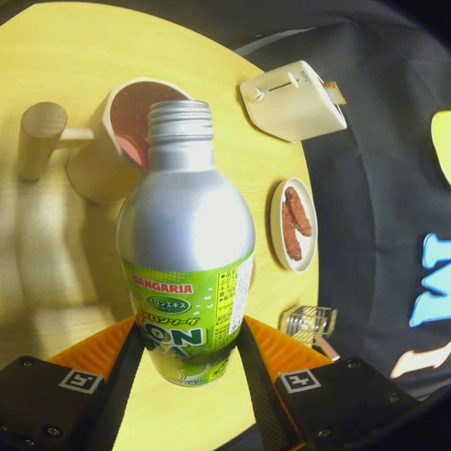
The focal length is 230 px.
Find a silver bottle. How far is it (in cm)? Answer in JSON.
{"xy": [185, 221], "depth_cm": 8.0}
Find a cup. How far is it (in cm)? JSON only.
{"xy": [118, 144], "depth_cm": 13.3}
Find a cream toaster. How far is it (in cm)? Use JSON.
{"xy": [291, 101], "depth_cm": 33.3}
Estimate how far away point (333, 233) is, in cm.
60.3
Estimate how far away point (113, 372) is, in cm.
8.0
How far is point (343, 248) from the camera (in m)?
0.58
